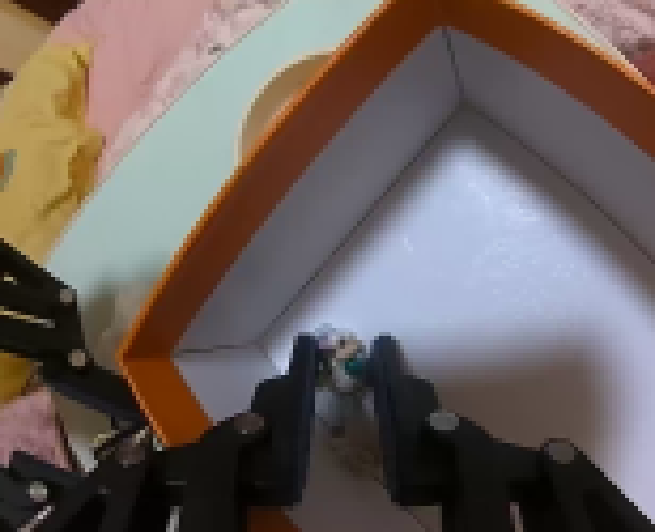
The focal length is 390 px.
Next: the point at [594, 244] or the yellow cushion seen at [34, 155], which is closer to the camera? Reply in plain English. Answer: Should be the point at [594, 244].
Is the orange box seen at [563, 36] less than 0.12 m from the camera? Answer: Yes
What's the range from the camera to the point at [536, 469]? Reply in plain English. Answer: It's roughly 0.063 m from the lens.
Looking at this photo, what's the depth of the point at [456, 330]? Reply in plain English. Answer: It's about 0.114 m away.
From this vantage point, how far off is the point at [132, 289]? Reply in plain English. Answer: Estimated at 0.178 m.
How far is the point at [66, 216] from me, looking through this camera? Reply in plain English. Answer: Somewhere near 0.428 m.
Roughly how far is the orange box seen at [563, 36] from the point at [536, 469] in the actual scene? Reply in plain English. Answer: ~0.089 m
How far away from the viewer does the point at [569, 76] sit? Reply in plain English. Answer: The depth is 0.068 m.
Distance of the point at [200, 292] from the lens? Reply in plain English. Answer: Close to 0.109 m.
